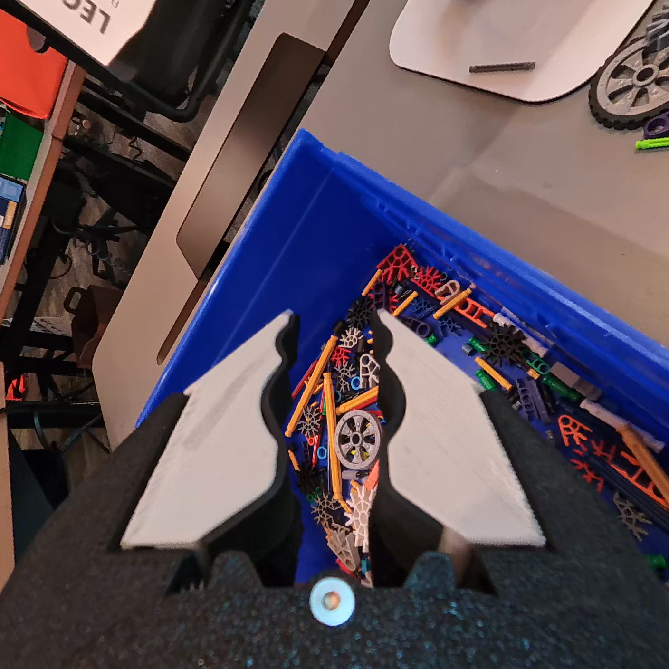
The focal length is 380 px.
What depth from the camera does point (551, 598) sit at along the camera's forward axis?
5.2 centimetres

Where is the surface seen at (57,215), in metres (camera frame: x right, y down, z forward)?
(-1.030, -0.439, 1.474)

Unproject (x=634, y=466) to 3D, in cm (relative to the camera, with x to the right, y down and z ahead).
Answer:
(13.0, 5.7, 16.1)

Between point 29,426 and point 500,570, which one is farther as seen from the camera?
point 29,426

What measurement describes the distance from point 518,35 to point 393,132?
9.0cm

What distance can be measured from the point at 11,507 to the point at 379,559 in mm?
446

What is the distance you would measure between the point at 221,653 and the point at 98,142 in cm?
396.7

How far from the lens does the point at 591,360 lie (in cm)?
13.7

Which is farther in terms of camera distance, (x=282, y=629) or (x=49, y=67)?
(x=49, y=67)

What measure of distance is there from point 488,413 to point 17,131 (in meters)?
1.823

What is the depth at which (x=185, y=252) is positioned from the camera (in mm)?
469

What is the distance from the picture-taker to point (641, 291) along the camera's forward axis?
17.6cm

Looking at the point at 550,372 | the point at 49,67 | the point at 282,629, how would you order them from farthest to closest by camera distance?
the point at 49,67
the point at 550,372
the point at 282,629

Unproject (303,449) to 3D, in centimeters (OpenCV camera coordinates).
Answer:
(-2.3, 8.7, 28.3)

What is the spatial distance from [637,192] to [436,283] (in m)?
0.103

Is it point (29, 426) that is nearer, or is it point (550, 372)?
point (550, 372)

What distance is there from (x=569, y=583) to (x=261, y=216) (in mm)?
198

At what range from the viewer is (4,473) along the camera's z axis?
1.365 ft

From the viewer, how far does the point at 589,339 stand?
11.5 centimetres

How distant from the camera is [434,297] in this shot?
0.234m

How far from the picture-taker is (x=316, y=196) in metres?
0.217

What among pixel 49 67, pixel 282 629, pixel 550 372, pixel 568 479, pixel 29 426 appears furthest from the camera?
pixel 49 67

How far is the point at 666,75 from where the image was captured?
18.2 centimetres
